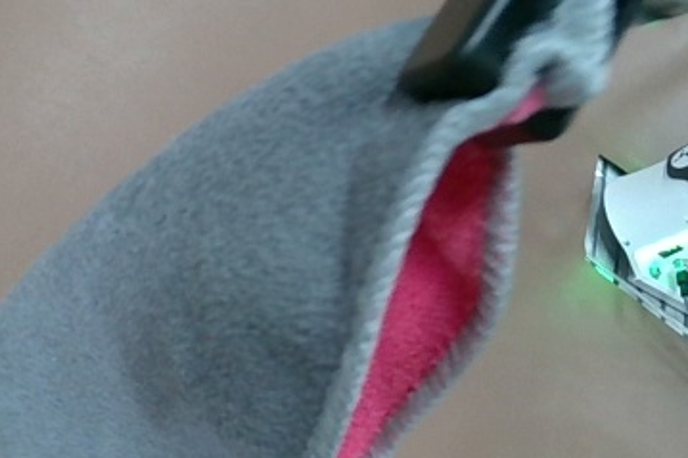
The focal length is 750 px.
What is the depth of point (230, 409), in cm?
17.0
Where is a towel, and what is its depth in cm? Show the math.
Position in the image: (223, 353)
Endpoints: (202, 123), (490, 329)
Span in pixels = sqrt((490 - 202)^2 + (329 - 123)^2) = 354 px
True span ≈ 7.9 cm
Depth = focal length * true span / span in pixels = 750 * 7.9 / 354 = 16.7 cm
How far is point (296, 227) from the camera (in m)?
0.146
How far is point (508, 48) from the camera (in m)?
0.128
